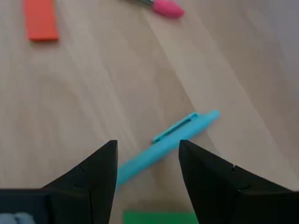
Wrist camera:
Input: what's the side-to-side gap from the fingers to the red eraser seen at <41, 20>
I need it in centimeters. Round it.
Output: Probably 7 centimeters left.
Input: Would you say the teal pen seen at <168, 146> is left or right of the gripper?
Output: Right, I think.
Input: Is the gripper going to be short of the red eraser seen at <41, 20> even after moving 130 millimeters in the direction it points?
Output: No.
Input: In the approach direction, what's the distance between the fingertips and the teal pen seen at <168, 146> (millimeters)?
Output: About 17 millimeters, forward only.
